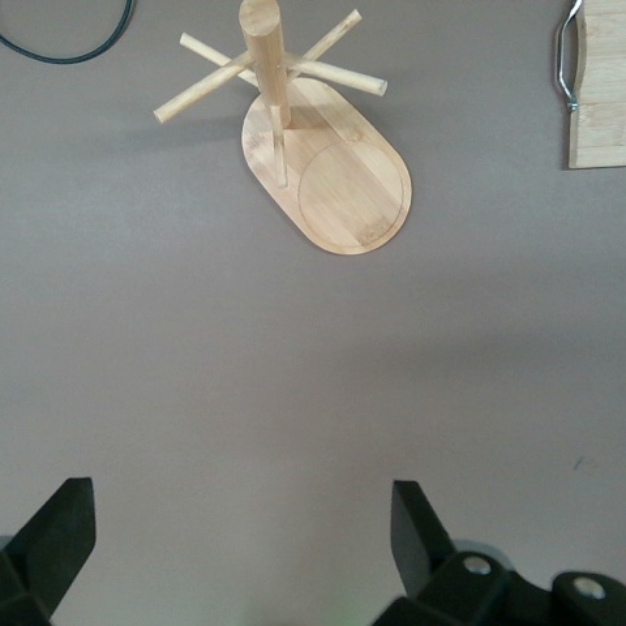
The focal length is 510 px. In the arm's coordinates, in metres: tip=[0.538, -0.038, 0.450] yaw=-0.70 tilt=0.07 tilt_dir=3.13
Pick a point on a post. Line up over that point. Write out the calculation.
Post: pixel (271, 68)
Where the gripper would land: (284, 321)
Gap right in the image ≈ 0.002 m
Gap up in the image ≈ 0.211 m
Image right, in the arm's axes = (cos(yaw), sin(yaw)) = (cos(-0.70), sin(-0.70)) = (0.765, -0.644)
Image up, in the arm's axes = (-sin(yaw), cos(yaw)) = (0.644, 0.765)
Move = gap right * image right + gap up * image up = 0.002 * (0.765, -0.644) + 0.211 * (0.644, 0.765) = (0.137, 0.160) m
New position = tip + move = (0.538, -0.038) + (0.137, 0.160) = (0.675, 0.122) m
Distance to move = sqrt(0.137^2 + 0.160^2) = 0.211 m
Lined up to begin with (within 0.02 m)? 0.211 >= 0.02, so no
